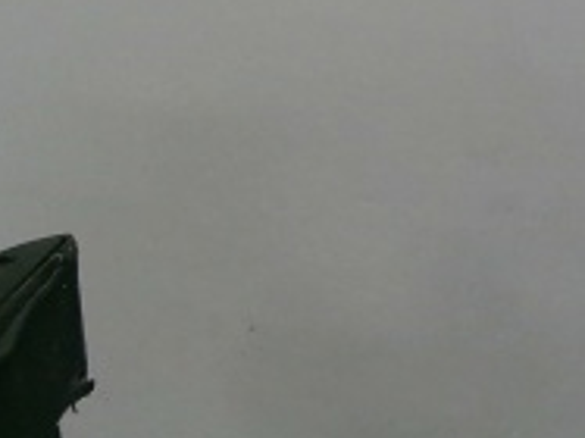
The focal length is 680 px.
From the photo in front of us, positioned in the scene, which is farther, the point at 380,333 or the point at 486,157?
the point at 486,157

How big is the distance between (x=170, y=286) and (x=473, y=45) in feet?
0.39

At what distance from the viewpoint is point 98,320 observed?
15.0 cm

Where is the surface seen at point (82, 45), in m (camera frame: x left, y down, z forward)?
(0.059, -0.049, 0.194)

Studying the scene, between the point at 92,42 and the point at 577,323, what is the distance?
0.489 ft

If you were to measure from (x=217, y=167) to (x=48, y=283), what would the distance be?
9.3 centimetres

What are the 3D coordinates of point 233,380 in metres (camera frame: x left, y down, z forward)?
(0.013, 0.034, 0.144)

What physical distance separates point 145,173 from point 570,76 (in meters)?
0.13

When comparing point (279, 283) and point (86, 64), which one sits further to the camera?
point (86, 64)

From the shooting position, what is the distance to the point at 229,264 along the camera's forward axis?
15.9 cm

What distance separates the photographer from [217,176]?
0.565ft

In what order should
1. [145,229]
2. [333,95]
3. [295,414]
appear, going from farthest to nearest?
[333,95] → [145,229] → [295,414]

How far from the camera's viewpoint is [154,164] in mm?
173

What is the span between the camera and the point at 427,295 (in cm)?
15.7

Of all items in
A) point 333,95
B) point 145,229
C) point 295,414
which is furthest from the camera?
point 333,95

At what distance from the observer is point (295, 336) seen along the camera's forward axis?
0.15m

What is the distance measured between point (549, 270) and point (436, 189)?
1.34 inches

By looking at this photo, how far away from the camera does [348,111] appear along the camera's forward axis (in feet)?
0.61

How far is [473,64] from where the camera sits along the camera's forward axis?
20.0 cm

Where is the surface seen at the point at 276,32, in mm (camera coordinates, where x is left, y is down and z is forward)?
(5, -55, 202)

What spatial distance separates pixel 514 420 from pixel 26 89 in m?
0.15

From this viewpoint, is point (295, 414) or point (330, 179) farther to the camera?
point (330, 179)

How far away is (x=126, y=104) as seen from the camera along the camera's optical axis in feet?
0.60
